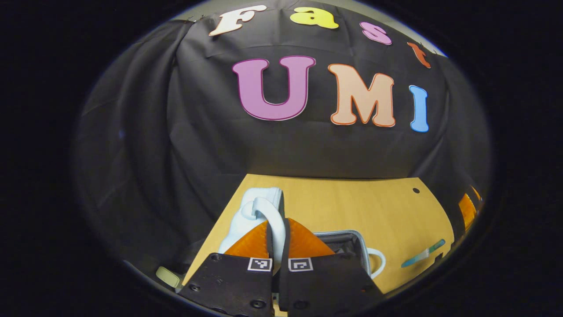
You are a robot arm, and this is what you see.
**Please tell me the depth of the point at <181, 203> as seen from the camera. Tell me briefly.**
The range from the camera to the point at <181, 203> is 63.8 cm.

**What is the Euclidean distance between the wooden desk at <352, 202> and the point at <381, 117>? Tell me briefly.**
The straight-line distance between the wooden desk at <352, 202> and the point at <381, 117> is 44.6 cm.

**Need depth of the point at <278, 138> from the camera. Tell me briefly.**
The point at <278, 138> appears at a camera distance of 59.6 cm.

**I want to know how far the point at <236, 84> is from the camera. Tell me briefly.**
The point at <236, 84> sits 47.5 cm from the camera.

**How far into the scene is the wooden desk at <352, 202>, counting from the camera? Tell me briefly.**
From the lens, the wooden desk at <352, 202> is about 52.6 cm away.

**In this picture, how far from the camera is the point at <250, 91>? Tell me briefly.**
From where the picture was taken, the point at <250, 91> is about 48.6 cm away.

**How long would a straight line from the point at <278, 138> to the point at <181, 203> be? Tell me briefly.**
The straight-line distance between the point at <278, 138> and the point at <181, 203> is 69.1 cm.

